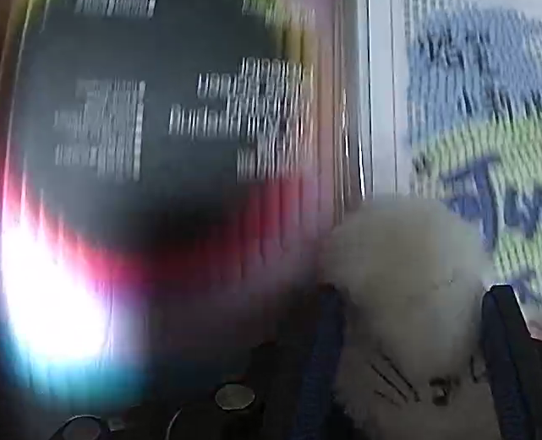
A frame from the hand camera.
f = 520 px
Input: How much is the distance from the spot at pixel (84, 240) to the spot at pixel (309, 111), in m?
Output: 0.069 m
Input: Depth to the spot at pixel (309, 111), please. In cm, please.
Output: 14.2 cm
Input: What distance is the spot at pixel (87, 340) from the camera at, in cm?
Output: 12.7 cm
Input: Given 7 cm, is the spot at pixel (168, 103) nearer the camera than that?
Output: nope
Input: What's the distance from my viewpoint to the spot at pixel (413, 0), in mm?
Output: 155 mm
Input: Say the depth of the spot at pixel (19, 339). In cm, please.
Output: 12.3 cm
